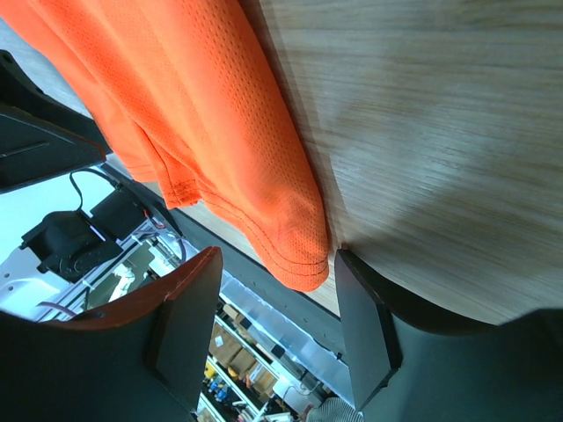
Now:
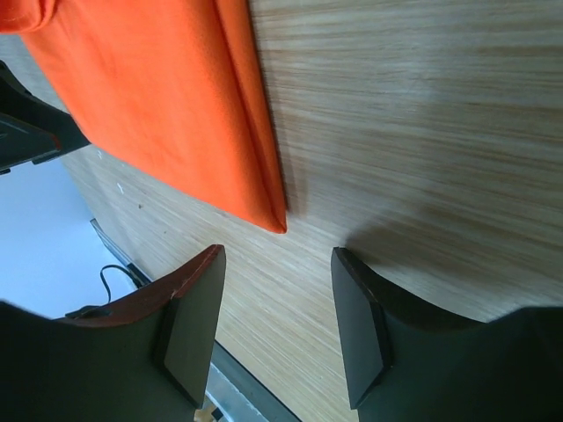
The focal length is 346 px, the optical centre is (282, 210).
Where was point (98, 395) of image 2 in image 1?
on the gripper
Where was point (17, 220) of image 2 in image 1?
out of view
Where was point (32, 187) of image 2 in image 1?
out of view
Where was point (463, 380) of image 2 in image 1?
on the gripper
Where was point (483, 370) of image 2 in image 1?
on the gripper
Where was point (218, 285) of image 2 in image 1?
on the gripper
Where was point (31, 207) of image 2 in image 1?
out of view
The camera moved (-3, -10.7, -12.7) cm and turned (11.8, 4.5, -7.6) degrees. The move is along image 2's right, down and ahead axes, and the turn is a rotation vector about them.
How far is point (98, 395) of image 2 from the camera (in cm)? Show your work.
Same point in image 1: it moves with the camera, so can't triangulate
Estimated depth ≈ 5.5 cm
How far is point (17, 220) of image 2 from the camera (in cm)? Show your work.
Same point in image 1: out of view, so can't triangulate
Estimated depth ≈ 69.5 cm
